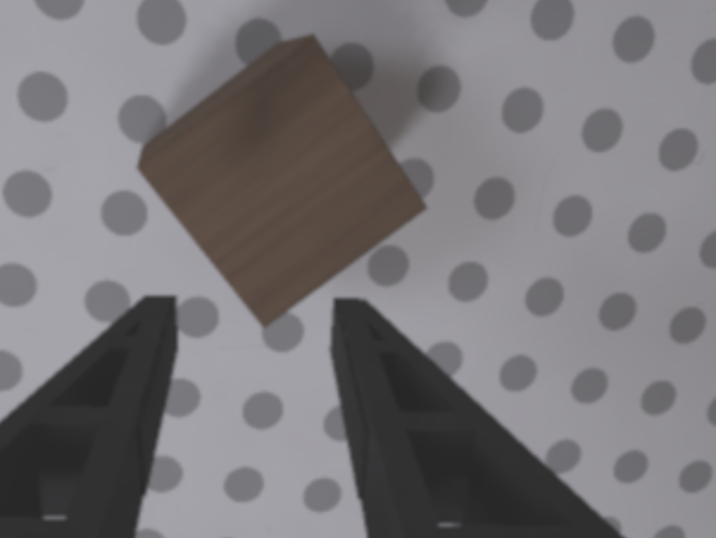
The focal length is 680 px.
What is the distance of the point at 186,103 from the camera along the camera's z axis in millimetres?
177

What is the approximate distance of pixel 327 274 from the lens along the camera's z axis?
0.501ft

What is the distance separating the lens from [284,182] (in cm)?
14.4

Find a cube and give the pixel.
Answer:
[281,177]

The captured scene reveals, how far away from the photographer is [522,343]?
8.94 inches

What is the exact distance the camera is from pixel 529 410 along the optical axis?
0.235 meters

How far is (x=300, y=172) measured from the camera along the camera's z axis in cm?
14.4
